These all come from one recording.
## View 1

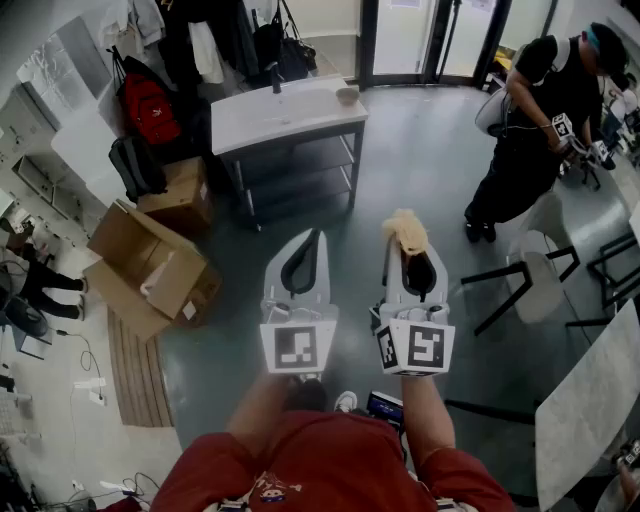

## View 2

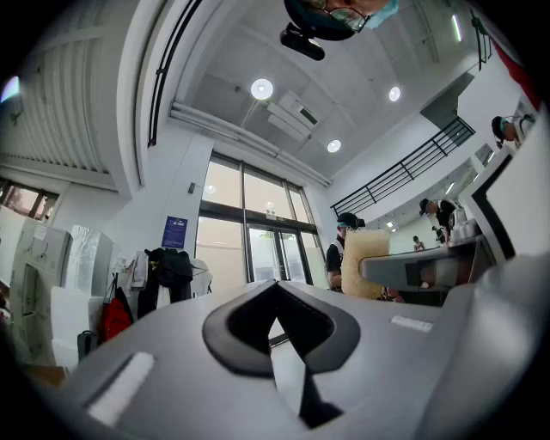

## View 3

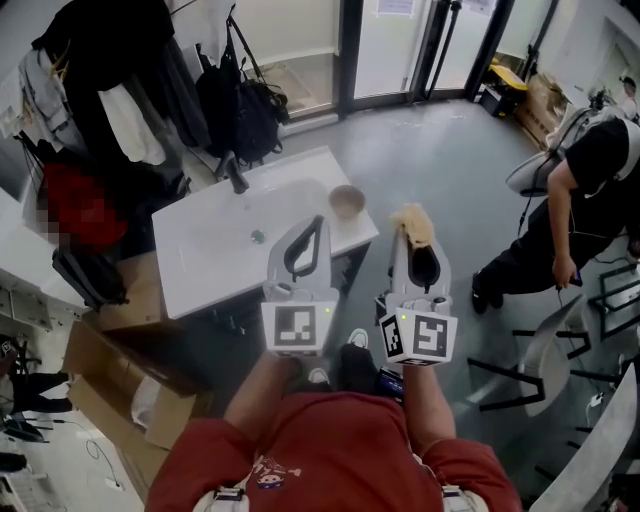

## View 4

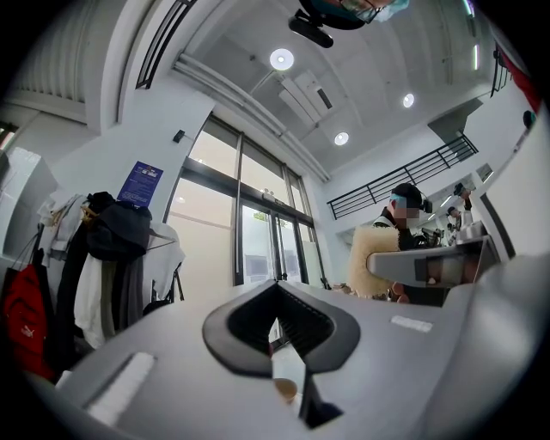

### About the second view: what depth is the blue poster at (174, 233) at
153 cm.

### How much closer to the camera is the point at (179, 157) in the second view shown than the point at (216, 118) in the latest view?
42 cm.

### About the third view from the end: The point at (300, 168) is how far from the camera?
460 cm.

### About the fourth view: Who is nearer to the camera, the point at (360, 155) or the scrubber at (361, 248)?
The scrubber at (361, 248).

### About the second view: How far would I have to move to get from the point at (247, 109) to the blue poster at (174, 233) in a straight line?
368 cm.

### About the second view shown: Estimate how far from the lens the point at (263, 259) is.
262 cm.

